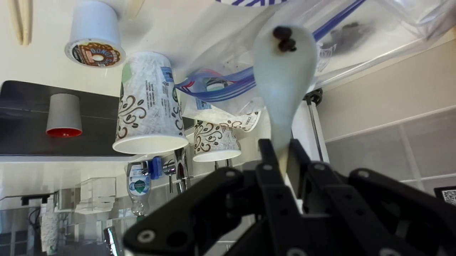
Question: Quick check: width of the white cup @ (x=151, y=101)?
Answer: 7.0 cm

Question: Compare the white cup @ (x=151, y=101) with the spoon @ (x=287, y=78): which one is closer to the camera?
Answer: the spoon

